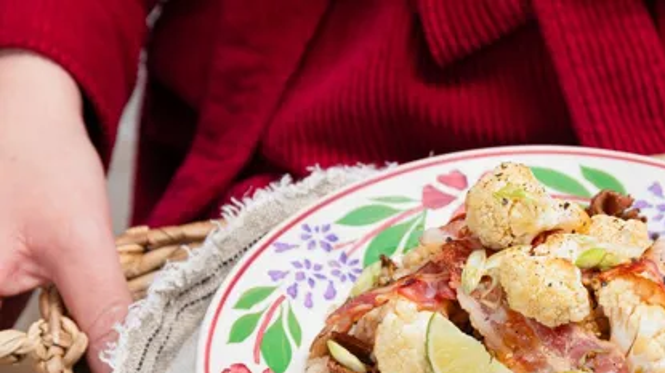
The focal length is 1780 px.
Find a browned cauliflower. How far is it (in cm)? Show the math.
Pixel: (516, 208)
Edges: (467, 202), (588, 218)
Apparent size = sqrt((588 - 467)^2 + (218 - 202)^2) = 122 px
Real size ≈ 4.7 cm
Depth = focal length * real size / apparent size = 1780 * 4.7 / 122 = 68.6 cm
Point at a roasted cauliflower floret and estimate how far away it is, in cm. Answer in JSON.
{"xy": [649, 341], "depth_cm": 66.5}
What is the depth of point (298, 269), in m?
0.76
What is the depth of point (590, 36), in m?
0.82
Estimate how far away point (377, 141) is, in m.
0.87
